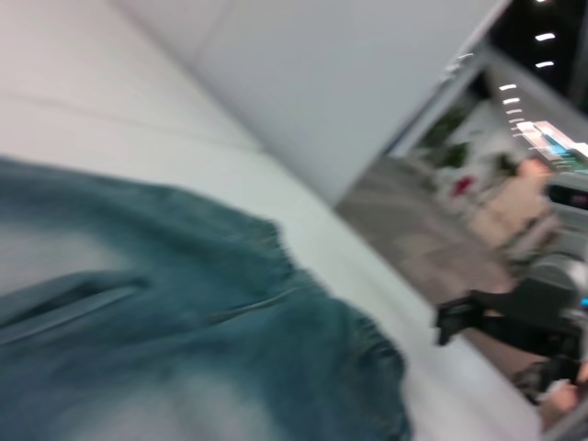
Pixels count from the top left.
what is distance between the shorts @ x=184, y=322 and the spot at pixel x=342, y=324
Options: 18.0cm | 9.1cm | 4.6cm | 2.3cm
18.0cm
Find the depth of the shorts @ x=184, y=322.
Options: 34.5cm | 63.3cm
34.5cm
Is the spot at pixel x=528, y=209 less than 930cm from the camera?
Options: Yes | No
Yes
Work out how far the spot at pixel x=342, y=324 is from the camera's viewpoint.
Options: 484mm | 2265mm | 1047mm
484mm
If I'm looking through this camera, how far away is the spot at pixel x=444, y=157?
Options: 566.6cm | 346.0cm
566.6cm
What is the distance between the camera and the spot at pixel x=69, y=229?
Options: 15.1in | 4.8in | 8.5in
15.1in
